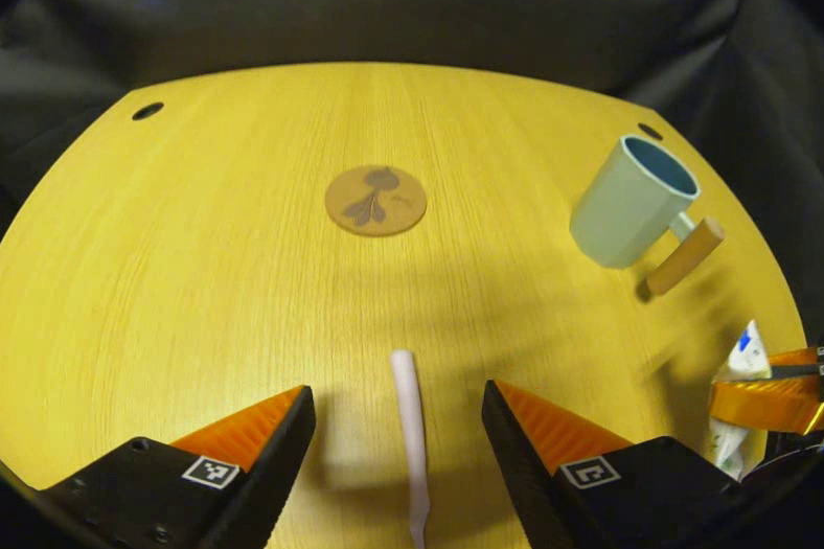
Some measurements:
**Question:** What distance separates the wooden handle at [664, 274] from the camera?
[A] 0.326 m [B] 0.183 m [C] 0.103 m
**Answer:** [B] 0.183 m

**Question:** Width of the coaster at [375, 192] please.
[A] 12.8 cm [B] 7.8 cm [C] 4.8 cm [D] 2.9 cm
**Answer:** [B] 7.8 cm

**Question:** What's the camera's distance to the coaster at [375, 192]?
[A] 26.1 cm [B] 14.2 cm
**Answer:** [A] 26.1 cm

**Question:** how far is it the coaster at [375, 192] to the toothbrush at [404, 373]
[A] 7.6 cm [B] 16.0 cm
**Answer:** [B] 16.0 cm

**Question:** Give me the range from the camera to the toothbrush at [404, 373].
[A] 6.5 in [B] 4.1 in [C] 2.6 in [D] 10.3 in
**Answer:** [A] 6.5 in

